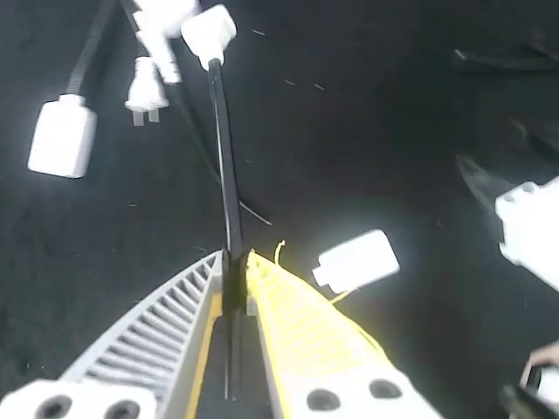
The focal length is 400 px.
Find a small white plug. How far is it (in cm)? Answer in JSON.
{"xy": [146, 95], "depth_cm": 29.1}
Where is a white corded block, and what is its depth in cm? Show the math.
Pixel: (65, 128)
Edges: (55, 175), (71, 94)
Span in pixels = √((71 - 55)² + (175 - 94)²) = 83 px
Physical span ≈ 6.0 cm
Depth = focal length × physical span / span in pixels = 400 × 6.0 / 83 = 28.9 cm
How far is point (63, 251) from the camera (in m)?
0.30
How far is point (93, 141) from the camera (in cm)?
29.6
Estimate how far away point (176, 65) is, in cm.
30.2
